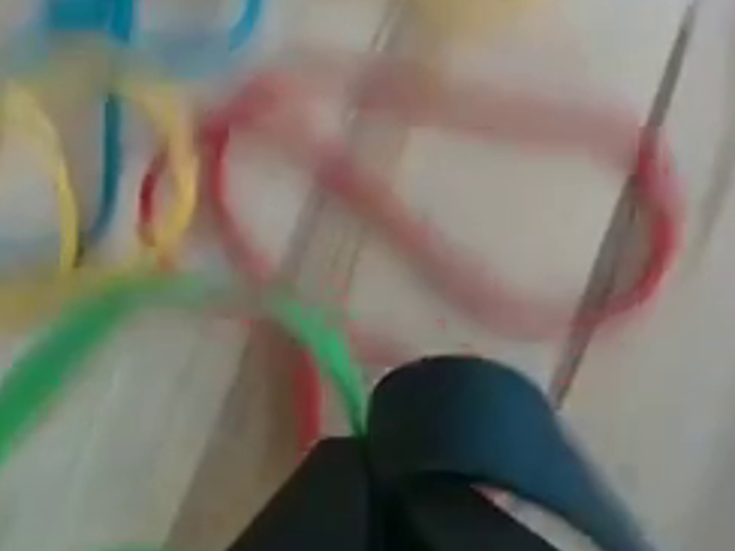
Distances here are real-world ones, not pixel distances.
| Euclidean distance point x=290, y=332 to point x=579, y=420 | 1.8 inches. |
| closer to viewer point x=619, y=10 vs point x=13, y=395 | Point x=13, y=395. |
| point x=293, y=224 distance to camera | 5.6 inches. |
